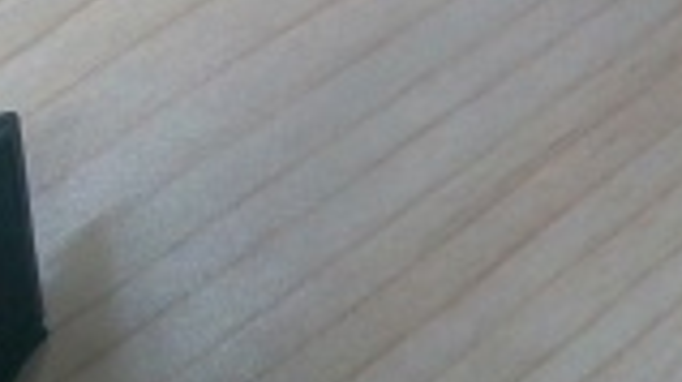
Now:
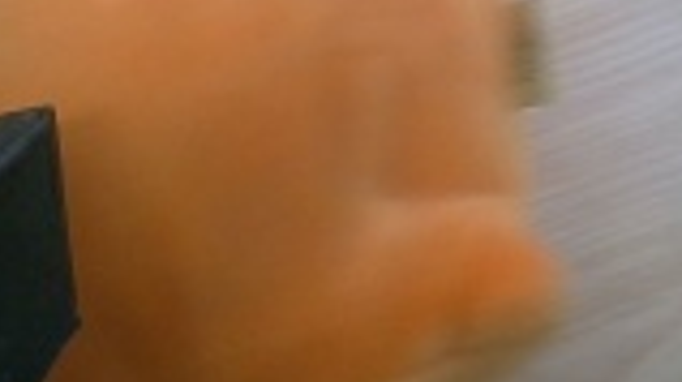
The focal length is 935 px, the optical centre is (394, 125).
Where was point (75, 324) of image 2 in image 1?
on the gripper
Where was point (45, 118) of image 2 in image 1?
on the gripper
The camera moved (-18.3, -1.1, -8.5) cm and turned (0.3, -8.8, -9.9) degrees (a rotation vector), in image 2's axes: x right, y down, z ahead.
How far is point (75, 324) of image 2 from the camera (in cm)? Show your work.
Same point in image 1: it moves with the camera, so can't triangulate
Depth by eye ≈ 9.5 cm
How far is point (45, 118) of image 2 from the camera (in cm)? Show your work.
Same point in image 1: it moves with the camera, so can't triangulate
Depth by eye ≈ 9.1 cm
